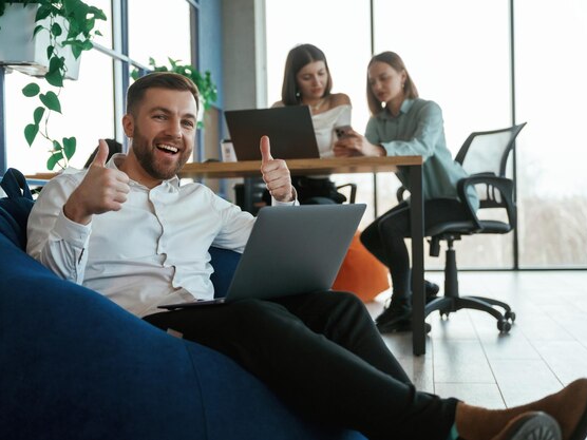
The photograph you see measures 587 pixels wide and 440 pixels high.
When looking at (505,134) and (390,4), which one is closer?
(505,134)

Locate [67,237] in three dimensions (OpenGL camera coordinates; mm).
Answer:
(-482, -38, -1517)

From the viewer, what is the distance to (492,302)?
12.1 feet

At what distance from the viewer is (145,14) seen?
5.31m

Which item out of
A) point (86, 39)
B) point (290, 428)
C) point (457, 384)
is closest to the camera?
point (290, 428)

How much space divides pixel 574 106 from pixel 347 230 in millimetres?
5249

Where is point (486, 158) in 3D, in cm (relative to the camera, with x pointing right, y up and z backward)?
(105, 33, -392)

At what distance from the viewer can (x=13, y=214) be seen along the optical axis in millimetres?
1788

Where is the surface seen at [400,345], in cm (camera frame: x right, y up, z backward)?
(47, -55, -318)

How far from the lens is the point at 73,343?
1.21 m

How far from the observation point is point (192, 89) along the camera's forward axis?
2037 mm

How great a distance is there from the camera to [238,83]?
694cm

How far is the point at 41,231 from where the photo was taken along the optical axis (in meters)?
1.67

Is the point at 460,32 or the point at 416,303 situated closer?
the point at 416,303

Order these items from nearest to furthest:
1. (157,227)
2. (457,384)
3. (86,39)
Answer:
1. (157,227)
2. (457,384)
3. (86,39)

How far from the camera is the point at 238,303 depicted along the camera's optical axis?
55.7 inches

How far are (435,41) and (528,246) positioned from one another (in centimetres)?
199

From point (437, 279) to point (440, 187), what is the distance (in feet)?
8.41

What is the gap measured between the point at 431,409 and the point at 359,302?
418mm

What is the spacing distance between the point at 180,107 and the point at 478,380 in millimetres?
1414

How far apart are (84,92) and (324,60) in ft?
5.03

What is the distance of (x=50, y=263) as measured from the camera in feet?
5.10

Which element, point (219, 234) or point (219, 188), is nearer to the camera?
point (219, 234)
